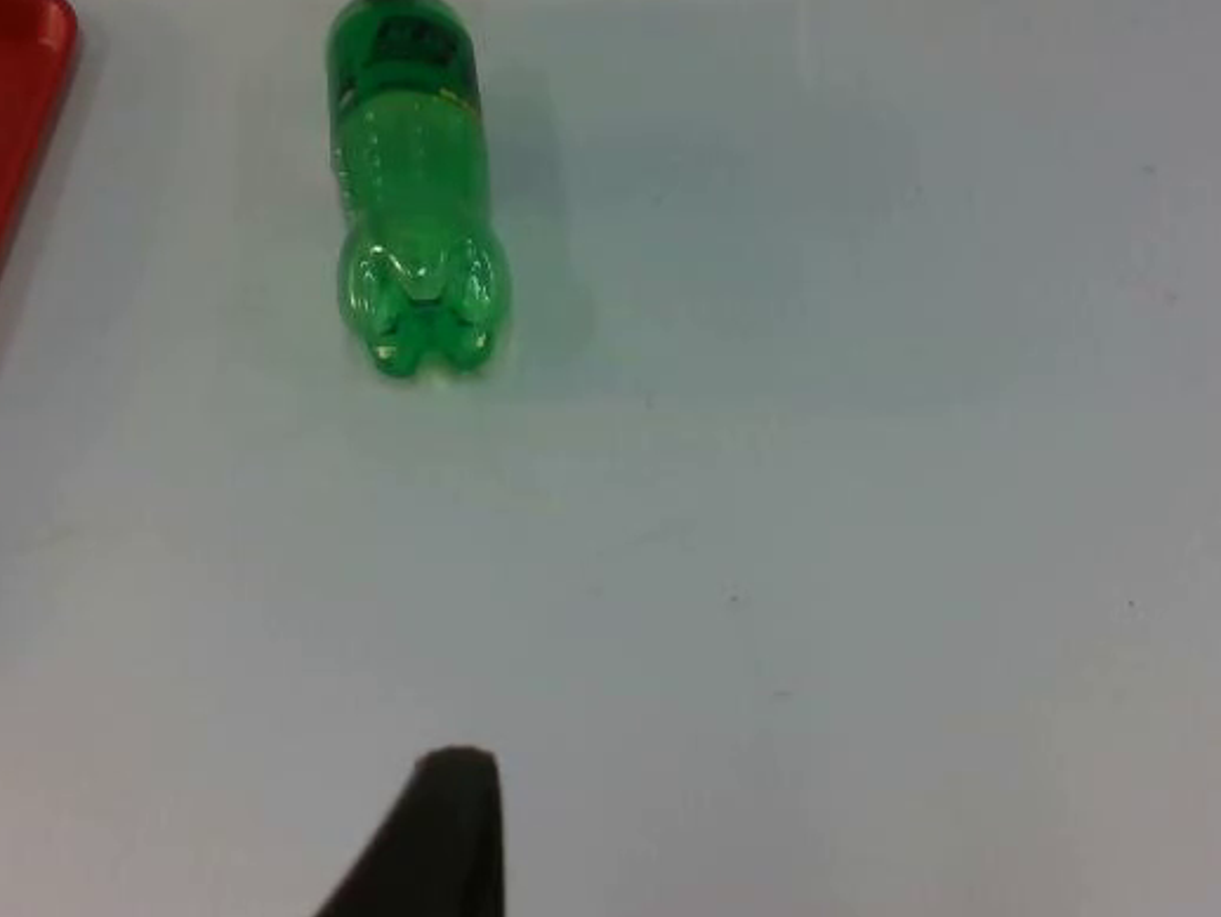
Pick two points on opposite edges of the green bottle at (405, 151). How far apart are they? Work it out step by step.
Physical size: about 5.6 cm
Edges: (334, 156), (485, 147)
Size in the image = sqrt((485 - 334)^2 + (156 - 147)^2) = 151 px
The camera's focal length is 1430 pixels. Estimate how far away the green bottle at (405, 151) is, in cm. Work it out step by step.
Depth = focal length * physical size / size in the image = 1430 * 5.6 / 151 = 53.0 cm
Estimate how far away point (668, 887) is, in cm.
39.7
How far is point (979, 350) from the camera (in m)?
0.527
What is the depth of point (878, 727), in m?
0.428
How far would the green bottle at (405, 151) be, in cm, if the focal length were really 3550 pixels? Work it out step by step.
Depth = focal length * physical size / size in the image = 3550 * 5.6 / 151 = 131.7 cm
